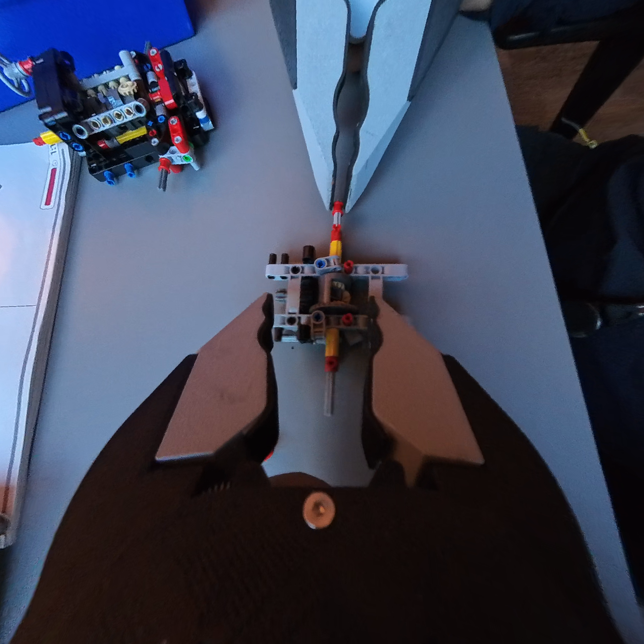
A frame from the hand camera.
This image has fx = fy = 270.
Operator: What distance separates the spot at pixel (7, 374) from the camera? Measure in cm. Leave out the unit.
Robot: 16.8
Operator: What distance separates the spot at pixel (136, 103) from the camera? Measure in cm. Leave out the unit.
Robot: 16.9
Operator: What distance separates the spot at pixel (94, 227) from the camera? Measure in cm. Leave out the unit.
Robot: 19.6
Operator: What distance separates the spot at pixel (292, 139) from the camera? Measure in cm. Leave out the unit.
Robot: 20.5
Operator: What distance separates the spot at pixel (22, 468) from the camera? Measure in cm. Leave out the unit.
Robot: 15.9
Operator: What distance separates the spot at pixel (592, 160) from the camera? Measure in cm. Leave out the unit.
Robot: 28.2
